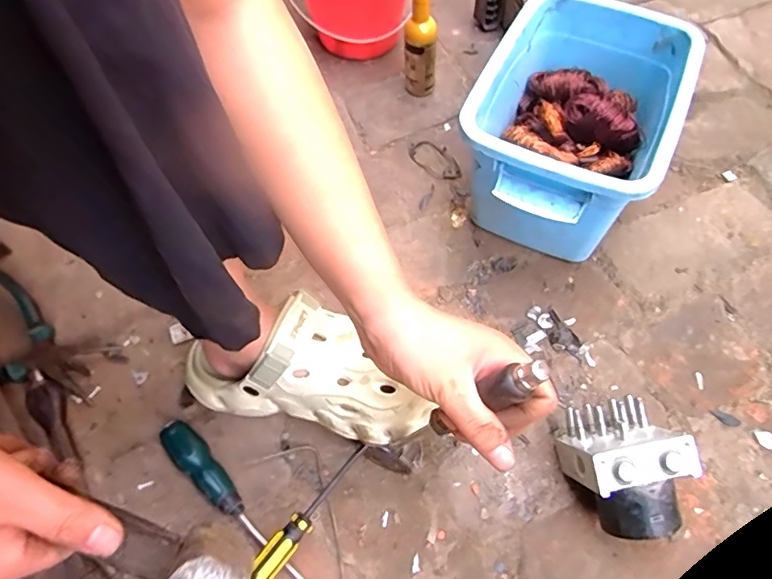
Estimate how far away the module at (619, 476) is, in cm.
44.5
